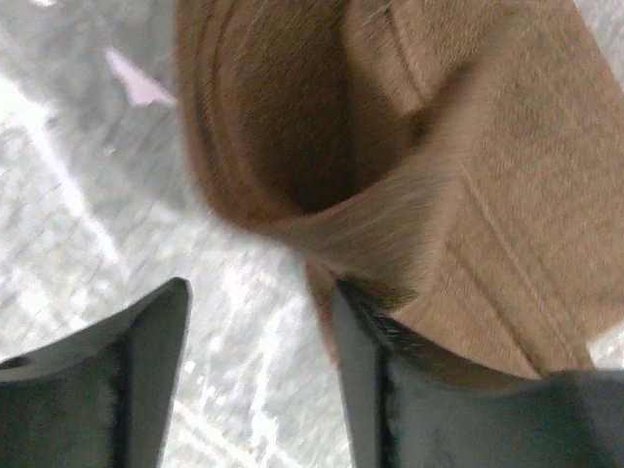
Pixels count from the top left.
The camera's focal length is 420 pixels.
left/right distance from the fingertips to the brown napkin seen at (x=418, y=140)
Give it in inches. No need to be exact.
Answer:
right: 2
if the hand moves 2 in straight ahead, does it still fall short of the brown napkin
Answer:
Nope
